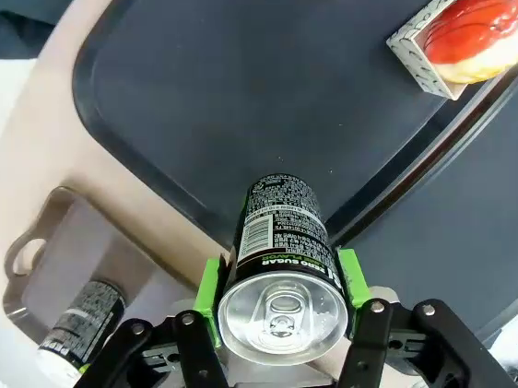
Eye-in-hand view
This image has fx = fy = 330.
Wider than 7cm? I mean the can.
No.

